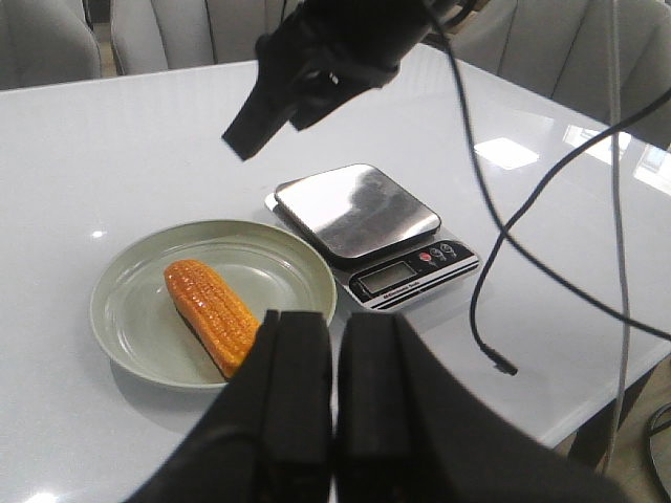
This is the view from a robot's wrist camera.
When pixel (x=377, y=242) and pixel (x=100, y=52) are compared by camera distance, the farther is pixel (x=100, y=52).
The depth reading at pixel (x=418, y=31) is 28 centimeters.
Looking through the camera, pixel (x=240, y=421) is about 7 centimeters away.
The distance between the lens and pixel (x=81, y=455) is 34 centimeters.
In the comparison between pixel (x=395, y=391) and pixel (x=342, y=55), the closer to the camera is pixel (x=395, y=391).
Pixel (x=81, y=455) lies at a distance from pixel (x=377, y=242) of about 29 centimeters.
